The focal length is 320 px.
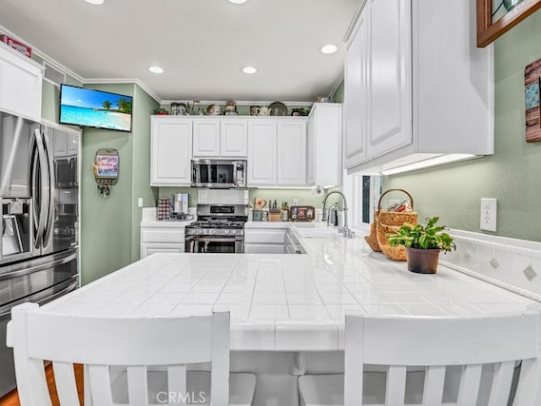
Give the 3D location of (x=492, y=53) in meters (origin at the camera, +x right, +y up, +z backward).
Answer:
(0.82, 0.55, -1.19)

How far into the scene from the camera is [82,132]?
375 cm

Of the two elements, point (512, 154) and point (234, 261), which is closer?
point (512, 154)

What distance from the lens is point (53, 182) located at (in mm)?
2307

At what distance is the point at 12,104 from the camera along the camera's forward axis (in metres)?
2.29

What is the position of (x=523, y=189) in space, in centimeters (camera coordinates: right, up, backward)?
(84, 4, -108)

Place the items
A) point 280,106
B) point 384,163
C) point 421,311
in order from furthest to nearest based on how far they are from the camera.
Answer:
point 280,106 > point 384,163 > point 421,311

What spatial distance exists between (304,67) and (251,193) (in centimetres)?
191

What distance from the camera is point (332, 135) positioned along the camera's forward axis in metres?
3.57

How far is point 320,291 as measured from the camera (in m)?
1.05

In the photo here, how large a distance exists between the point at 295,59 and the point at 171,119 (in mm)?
1880

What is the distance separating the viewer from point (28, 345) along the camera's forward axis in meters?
0.61

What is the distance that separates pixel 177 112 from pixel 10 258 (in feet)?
9.22

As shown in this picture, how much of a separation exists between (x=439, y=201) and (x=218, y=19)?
6.86ft

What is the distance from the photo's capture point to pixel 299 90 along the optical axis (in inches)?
159

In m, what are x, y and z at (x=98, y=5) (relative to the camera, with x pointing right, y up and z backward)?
(-1.25, 1.43, -2.33)

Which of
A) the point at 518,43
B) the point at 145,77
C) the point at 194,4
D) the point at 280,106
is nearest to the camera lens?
the point at 518,43

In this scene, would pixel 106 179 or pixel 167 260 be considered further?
pixel 106 179

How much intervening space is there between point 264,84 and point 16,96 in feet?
7.92

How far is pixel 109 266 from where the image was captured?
12.4ft

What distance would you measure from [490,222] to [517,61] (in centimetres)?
57

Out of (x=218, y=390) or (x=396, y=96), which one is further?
(x=396, y=96)

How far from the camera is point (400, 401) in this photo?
24.4 inches
